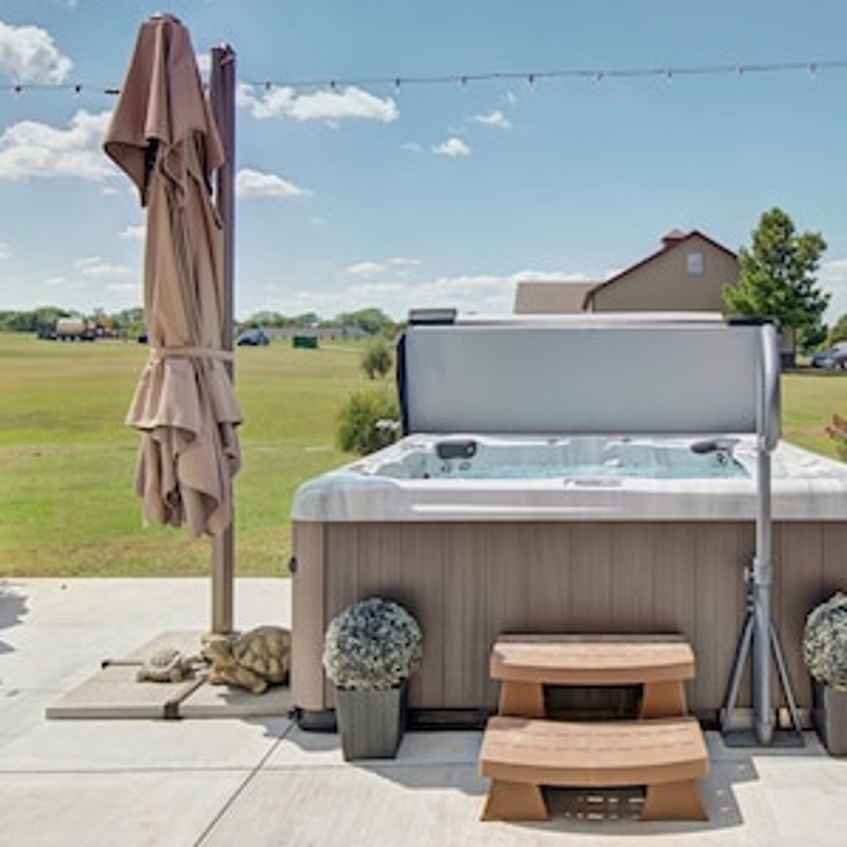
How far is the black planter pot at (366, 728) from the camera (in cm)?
296.7
